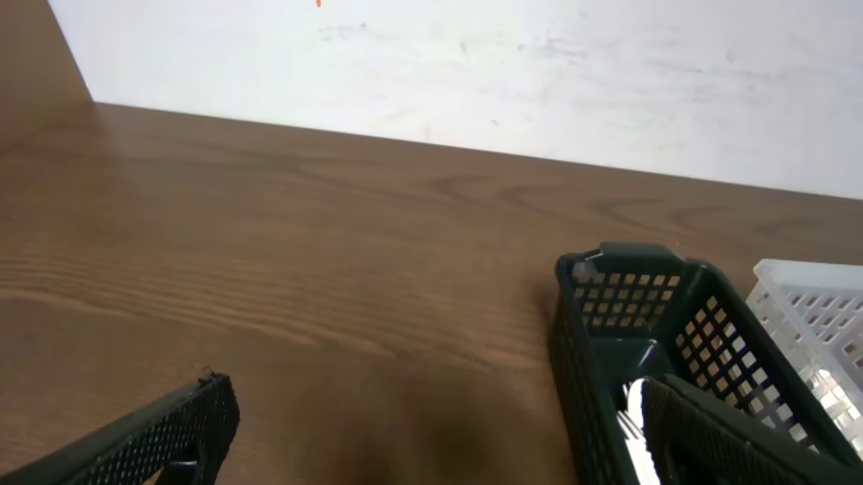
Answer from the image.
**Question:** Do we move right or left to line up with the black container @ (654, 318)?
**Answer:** right

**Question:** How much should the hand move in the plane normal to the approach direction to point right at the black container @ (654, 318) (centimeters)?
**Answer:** 18.3 centimeters to the right, 14.3 centimeters down

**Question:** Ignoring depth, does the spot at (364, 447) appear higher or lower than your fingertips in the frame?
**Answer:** lower

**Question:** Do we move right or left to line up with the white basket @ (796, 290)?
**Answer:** right

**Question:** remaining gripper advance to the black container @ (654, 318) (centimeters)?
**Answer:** 22.7 centimeters

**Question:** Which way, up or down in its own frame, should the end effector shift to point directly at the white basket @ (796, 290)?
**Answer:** down

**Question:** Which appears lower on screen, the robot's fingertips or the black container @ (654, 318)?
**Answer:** the robot's fingertips

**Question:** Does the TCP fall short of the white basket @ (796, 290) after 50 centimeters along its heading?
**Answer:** no

